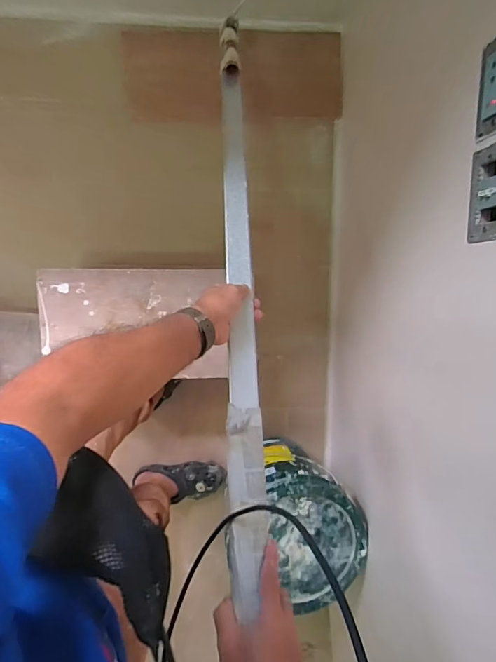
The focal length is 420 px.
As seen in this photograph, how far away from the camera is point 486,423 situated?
1.700ft

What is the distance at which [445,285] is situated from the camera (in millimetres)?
604

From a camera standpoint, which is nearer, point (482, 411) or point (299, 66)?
point (482, 411)

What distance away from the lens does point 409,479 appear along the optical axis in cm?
72.5

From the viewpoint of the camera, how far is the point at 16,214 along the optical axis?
3.724ft

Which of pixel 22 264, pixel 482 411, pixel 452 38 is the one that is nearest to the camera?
pixel 482 411

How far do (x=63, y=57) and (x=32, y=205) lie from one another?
1.225 feet

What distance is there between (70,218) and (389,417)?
95.0 cm

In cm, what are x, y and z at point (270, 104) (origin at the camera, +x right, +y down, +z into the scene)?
(5.6, -57.5, 106.0)

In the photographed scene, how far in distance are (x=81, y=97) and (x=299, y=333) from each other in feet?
2.710

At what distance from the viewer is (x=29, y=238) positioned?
1.147 meters

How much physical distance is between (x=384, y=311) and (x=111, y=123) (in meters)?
0.811

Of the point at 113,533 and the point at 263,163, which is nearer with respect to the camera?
the point at 113,533

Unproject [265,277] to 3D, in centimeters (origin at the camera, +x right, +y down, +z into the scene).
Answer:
(4.8, -15.1, 117.0)

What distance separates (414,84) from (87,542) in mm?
851

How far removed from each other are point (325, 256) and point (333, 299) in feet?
0.403

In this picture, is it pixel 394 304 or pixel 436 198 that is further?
pixel 394 304

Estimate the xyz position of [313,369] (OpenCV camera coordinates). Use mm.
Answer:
(187, 109, 1188)

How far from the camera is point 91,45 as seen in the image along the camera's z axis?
99.5cm

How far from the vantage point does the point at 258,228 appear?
3.781 feet

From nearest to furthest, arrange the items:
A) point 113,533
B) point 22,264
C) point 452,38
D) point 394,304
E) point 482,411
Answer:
1. point 113,533
2. point 482,411
3. point 452,38
4. point 394,304
5. point 22,264

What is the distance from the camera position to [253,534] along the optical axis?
45.7cm

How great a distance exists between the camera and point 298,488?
2.894ft
